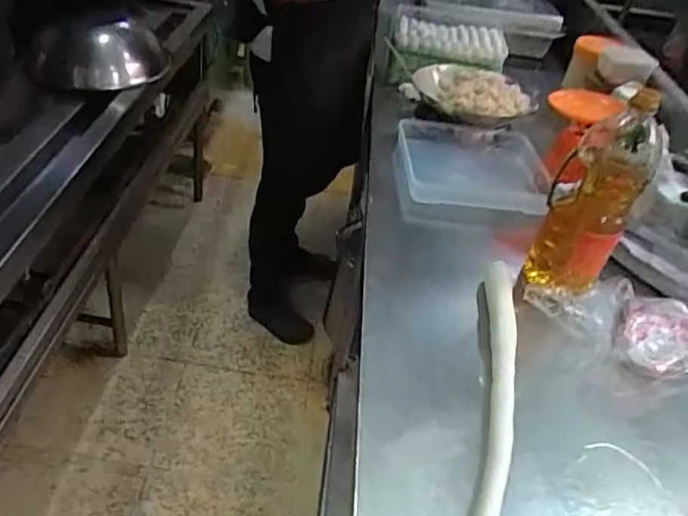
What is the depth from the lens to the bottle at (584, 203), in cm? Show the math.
Opposite edges: (655, 87), (541, 290)
Real size across the line of sight ~ 34.9 cm
Size in the image = sqrt((655 - 541)**2 + (290 - 87)**2) = 233 px
Focal length ~ 590 px
Distance = focal length * real size / size in the image = 590 * 34.9 / 233 = 88.4 cm
